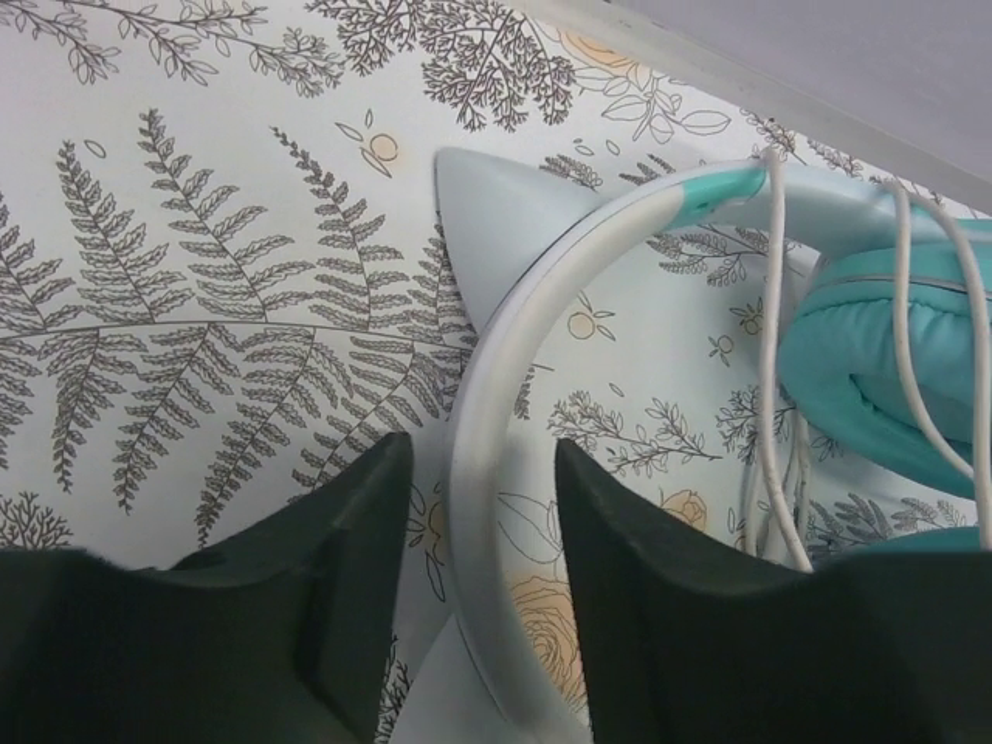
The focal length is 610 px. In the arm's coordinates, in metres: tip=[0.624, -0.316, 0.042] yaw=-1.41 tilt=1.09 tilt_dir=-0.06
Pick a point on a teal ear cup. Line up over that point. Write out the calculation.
Teal ear cup: pixel (868, 357)
Where the gripper would land: (478, 451)
Offset right in the picture ≈ 0.087 m
Offset up in the picture ≈ 0.022 m
Picture right, in the arm's axes = (cos(yaw), sin(yaw)) = (cos(-1.41), sin(-1.41)) = (0.160, -0.987)
Picture up, in the arm's axes = (-sin(yaw), cos(yaw)) = (0.987, 0.160)
Move = offset right × picture right + offset up × picture up = 0.087 × (0.160, -0.987) + 0.022 × (0.987, 0.160) = (0.036, -0.082) m
New position = tip + move = (0.624, -0.316) + (0.036, -0.082) = (0.660, -0.398) m
Distance to move = √(0.036² + (-0.082)²) = 0.090 m
Lined up before the move (within 0.02 m)? 0.090 ≥ 0.02, so no
